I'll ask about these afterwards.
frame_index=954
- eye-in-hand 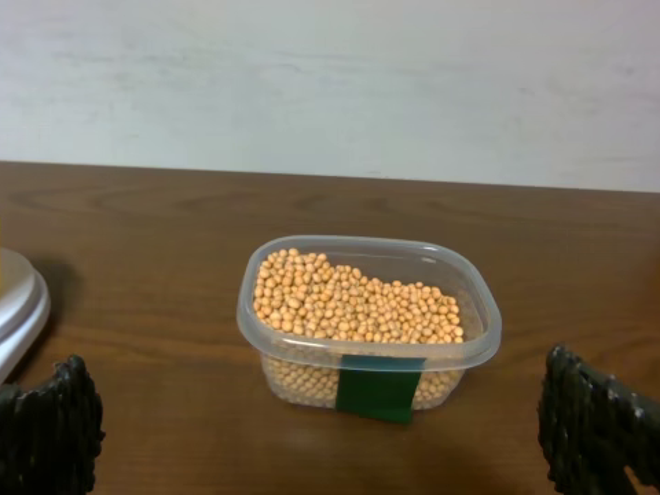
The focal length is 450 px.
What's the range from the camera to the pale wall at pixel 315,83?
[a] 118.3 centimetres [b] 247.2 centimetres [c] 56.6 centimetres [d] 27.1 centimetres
[c]
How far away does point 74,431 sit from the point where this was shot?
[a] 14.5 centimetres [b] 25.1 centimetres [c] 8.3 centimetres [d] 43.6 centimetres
[c]
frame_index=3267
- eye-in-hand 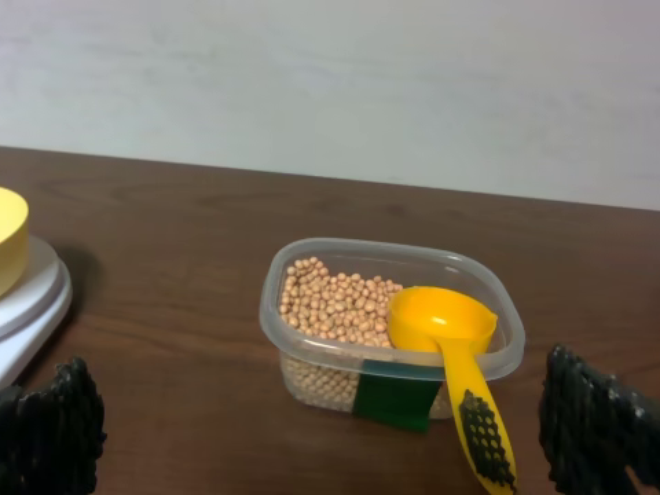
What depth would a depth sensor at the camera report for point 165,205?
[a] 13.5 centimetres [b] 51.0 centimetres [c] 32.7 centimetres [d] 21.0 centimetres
[b]
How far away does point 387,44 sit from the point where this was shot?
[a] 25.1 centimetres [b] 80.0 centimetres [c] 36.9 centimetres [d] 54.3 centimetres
[d]
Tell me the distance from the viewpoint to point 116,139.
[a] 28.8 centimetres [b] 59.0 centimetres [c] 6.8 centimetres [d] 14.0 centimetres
[b]
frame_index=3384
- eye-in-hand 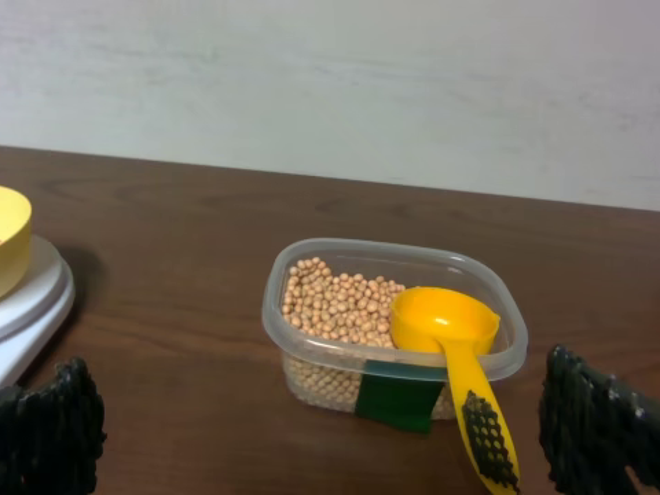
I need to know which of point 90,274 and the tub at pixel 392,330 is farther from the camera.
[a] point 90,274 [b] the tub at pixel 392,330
[a]
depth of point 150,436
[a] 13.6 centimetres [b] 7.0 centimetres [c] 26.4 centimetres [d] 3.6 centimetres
[c]
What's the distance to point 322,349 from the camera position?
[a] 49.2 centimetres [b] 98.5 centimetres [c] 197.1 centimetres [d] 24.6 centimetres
[d]
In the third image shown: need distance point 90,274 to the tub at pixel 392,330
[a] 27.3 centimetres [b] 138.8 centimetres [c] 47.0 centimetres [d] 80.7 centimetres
[a]
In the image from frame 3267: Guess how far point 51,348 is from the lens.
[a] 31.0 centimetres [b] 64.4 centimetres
[a]
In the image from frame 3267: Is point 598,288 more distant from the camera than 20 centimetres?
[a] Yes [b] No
[a]
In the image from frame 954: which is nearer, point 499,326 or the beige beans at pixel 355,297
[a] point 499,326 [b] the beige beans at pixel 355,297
[a]
